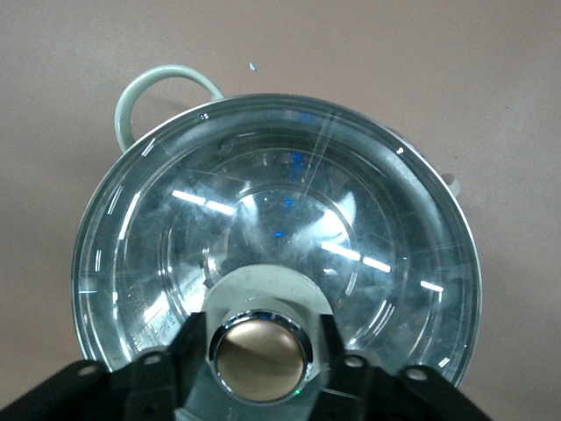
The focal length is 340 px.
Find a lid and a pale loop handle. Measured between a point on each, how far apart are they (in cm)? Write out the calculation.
Lid: pixel (296, 183), depth ≈ 20.4 cm
Pale loop handle: pixel (154, 74), depth ≈ 19.5 cm
Offset in the image plane ≈ 10.3 cm
Depth offset = 20.4 - 19.5 = 0.9 cm
Straight-line distance = √(offset in the image plane² + depth offset²) = √(10.3² + 0.9²) = 10.3 cm
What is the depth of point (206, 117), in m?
0.185
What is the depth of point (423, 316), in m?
0.194
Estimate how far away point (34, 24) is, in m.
0.316
